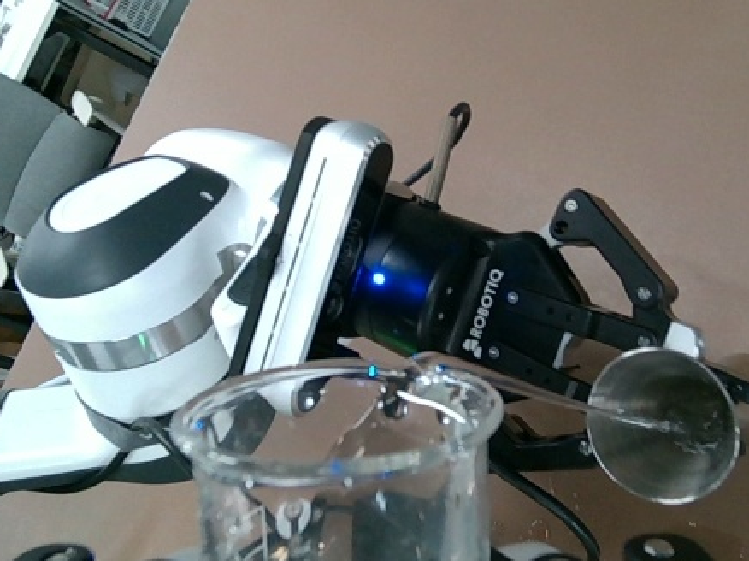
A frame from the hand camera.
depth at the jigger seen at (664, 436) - 0.243 m
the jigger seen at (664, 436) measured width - 0.052 m
